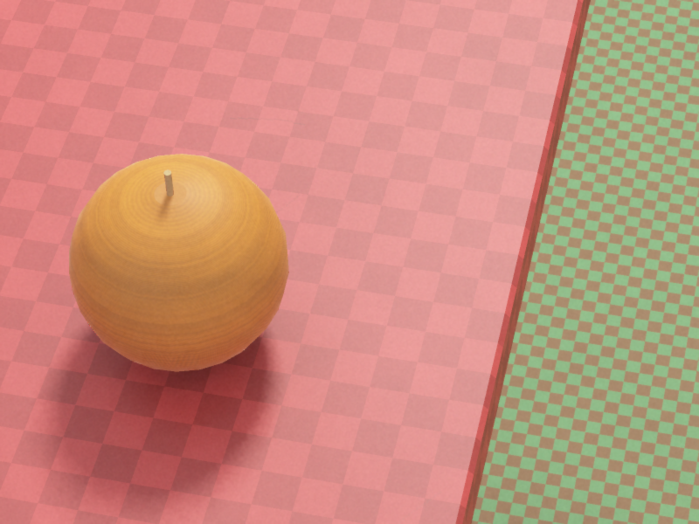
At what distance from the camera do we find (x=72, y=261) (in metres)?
0.754

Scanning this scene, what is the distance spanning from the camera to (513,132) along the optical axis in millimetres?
853

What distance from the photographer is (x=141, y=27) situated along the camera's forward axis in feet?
2.946

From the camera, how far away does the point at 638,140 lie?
6.512ft

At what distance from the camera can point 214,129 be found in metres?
0.859

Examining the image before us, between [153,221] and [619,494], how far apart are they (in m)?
1.053

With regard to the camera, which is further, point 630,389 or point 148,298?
point 630,389

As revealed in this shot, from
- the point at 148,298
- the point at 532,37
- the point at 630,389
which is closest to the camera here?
the point at 148,298

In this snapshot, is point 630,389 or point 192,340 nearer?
point 192,340

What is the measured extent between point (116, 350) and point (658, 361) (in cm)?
111.2

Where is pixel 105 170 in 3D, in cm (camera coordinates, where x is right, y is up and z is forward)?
(-9.3, 3.5, 84.6)

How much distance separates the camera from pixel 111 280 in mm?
737

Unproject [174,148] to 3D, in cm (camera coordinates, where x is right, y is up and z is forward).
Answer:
(-6.7, 4.3, 85.3)

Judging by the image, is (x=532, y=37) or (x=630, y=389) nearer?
(x=532, y=37)

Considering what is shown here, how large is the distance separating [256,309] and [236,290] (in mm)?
13

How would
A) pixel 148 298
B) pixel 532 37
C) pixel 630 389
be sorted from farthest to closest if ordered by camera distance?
1. pixel 630 389
2. pixel 532 37
3. pixel 148 298

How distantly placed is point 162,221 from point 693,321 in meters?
1.165

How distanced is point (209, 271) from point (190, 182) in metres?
0.033

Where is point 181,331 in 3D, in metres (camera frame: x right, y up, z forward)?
(-0.056, -0.023, 0.738)

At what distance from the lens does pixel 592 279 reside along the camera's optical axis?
187.9 centimetres

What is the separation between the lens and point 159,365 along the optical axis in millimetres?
755

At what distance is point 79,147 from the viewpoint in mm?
855

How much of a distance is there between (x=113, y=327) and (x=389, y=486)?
107 millimetres
